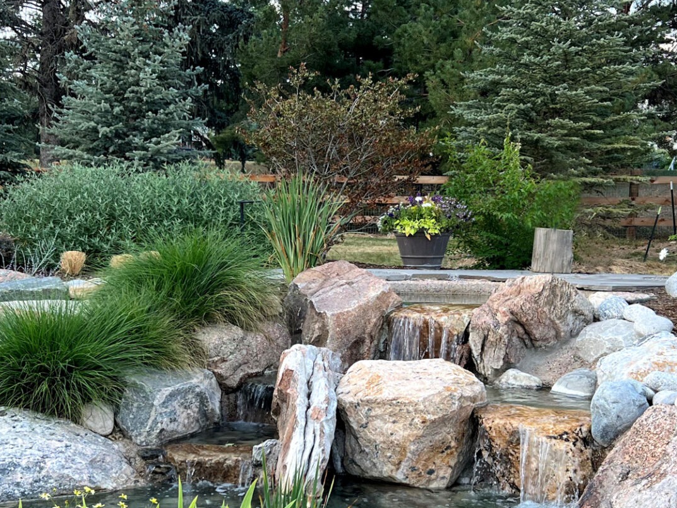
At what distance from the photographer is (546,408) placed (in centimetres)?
684

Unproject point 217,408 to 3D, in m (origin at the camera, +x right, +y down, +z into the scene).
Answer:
(-0.95, 1.22, 7.30)

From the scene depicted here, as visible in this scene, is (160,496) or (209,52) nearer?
(160,496)

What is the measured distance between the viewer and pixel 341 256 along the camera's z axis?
13.5 metres

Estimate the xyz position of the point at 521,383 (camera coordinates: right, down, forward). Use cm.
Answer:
(154, 109, 786)

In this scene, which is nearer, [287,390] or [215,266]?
[287,390]

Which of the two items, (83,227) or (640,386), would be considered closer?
(640,386)

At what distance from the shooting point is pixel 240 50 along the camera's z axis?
21.9 meters

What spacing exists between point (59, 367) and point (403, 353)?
10.5 ft

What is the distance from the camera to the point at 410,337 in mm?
8481

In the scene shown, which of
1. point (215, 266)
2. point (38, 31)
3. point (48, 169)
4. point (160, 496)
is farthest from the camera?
point (38, 31)

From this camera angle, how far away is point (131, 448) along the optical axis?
656 cm

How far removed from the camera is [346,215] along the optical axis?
11843mm

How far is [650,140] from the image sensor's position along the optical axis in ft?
61.0

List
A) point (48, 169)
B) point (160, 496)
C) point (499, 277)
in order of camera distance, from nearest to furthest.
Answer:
point (160, 496), point (499, 277), point (48, 169)

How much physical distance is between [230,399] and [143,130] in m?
10.7

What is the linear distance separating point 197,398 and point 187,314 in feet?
2.90

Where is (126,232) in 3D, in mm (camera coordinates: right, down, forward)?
(-2574, -241, 11440)

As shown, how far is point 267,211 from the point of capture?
10.2m

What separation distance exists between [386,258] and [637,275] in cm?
354

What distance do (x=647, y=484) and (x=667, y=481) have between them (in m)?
0.16

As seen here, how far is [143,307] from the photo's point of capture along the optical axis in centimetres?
723

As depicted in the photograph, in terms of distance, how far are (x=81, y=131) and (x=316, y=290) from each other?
34.4 ft
